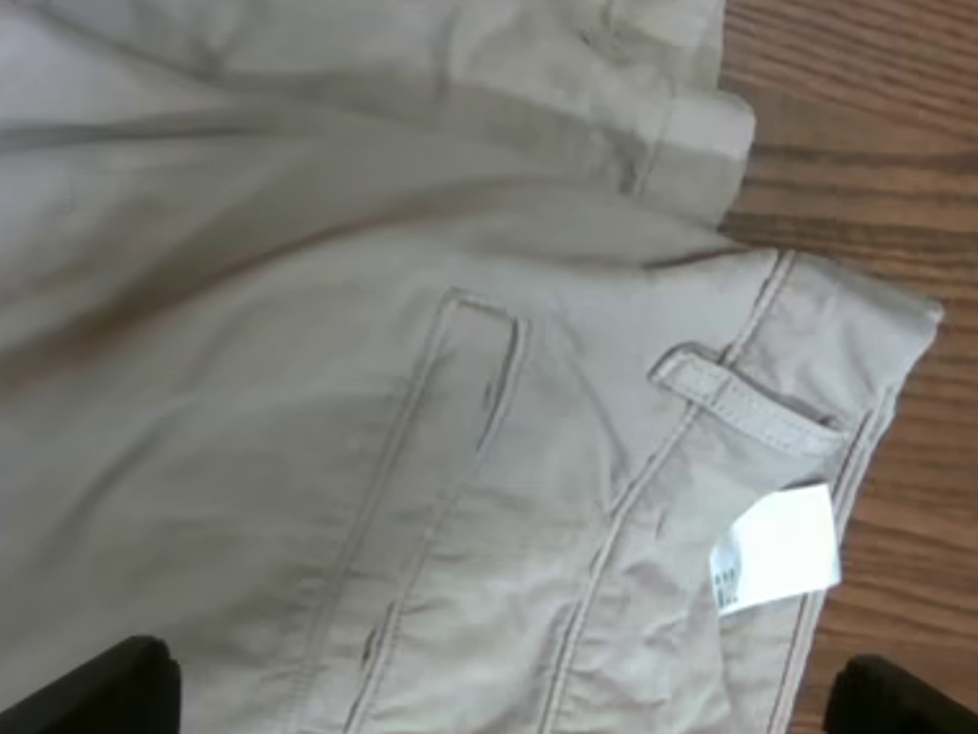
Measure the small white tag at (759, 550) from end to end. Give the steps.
Actual span ≈ 4.2 cm
Edge pixels: (711, 564), (835, 530)
Span in the image = √((835 − 711)² + (564 − 530)²) = 129 px
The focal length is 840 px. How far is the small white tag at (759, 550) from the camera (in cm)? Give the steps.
Depth = focal length × actual span ÷ span in the image = 840 × 4.2 ÷ 129 = 27.3 cm
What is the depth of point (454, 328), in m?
0.216
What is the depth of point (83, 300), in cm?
21.3
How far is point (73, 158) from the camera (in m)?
0.208
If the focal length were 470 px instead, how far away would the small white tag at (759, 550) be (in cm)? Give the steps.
Depth = focal length × actual span ÷ span in the image = 470 × 4.2 ÷ 129 = 15.3 cm
